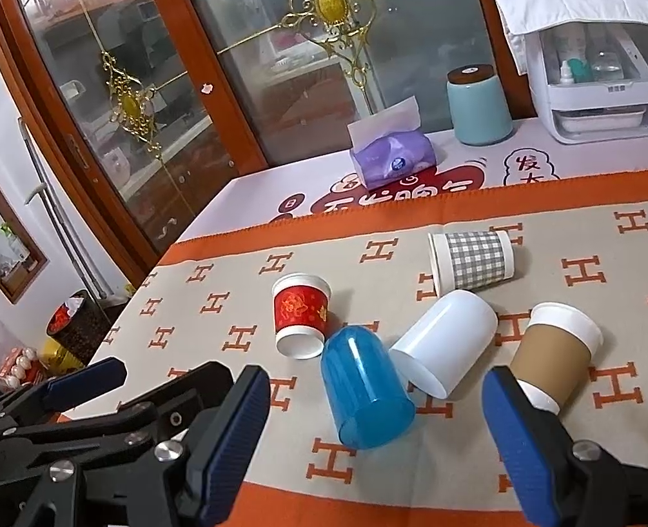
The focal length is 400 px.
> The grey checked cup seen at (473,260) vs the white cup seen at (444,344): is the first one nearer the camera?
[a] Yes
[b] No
[b] No
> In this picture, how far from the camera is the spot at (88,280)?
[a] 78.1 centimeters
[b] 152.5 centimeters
[b] 152.5 centimeters
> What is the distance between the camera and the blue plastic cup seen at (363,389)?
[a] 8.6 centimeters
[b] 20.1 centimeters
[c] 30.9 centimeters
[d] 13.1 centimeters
[c] 30.9 centimeters
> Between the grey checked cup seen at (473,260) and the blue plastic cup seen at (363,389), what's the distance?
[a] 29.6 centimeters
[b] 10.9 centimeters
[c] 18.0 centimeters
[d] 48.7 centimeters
[c] 18.0 centimeters
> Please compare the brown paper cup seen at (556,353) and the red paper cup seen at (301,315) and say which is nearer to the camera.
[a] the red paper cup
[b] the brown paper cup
[b] the brown paper cup
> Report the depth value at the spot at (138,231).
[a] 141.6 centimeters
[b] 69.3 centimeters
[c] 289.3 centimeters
[a] 141.6 centimeters
